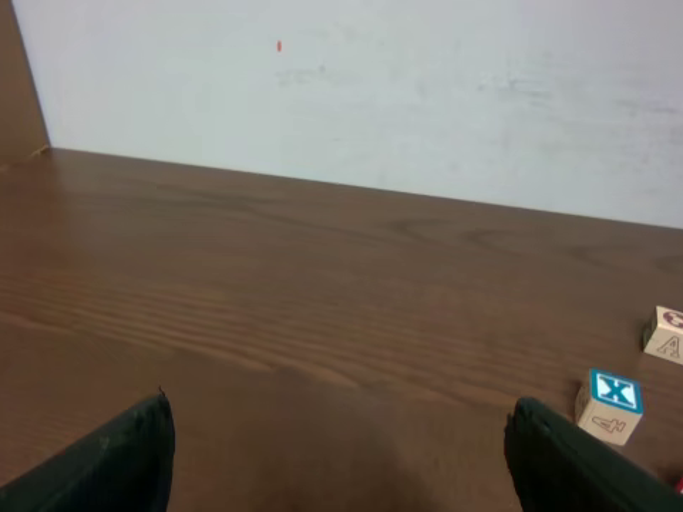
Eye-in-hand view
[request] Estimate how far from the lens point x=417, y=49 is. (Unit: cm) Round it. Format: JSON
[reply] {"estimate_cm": 51}
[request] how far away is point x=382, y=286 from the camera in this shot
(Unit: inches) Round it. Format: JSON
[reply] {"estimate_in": 17}
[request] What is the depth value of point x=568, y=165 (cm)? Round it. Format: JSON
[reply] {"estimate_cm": 55}
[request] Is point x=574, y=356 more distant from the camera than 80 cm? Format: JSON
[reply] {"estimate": false}
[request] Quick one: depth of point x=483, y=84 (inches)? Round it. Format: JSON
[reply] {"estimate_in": 21}
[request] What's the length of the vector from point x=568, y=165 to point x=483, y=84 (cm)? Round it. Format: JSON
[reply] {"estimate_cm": 14}
